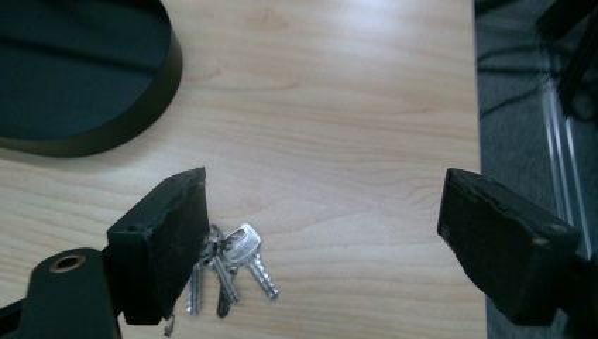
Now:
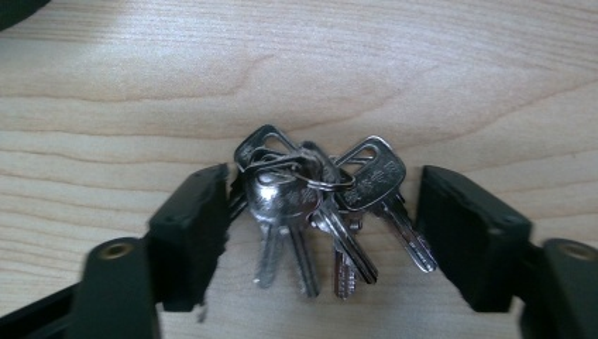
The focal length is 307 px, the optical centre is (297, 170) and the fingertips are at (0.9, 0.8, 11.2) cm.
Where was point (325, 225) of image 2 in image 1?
[217, 270]
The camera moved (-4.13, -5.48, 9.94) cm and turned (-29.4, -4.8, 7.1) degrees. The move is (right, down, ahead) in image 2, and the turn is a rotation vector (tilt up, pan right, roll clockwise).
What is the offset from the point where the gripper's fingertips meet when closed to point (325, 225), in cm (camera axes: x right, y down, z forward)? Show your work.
Match in image 1: (217, 270)
Lens distortion: small
With the camera's turn undone = (217, 270) rotated by (29.4, 4.8, -7.1) degrees = (249, 115)
Shift in y = 115 - 225 = -110 px
Pixels from centre = 115 - 170 = -55 px
Depth = (focal length × move down - pixels from centre × move ahead) / shift = (307 × (-5.48) - (-55) × 9.94) / (-110) = (-1682.36 - (-546.7)) / (-110) = -1135.66 / (-110) = 10.3 cm
Right of the camera = (x - centre x) × depth / focal length = (325 - 297) × 10.3 / 307 = 0.9 cm
Down from the camera = (y - centre y) × depth / focal length = (225 - 170) × 10.3 / 307 = 1.8 cm
Offset = (right, down, depth) - fingertips = (0.9, 1.8, 10.3) - (0.9, 0.8, 11.2) = (0.0, 1.0, -0.9) cm
Between the fingers? yes
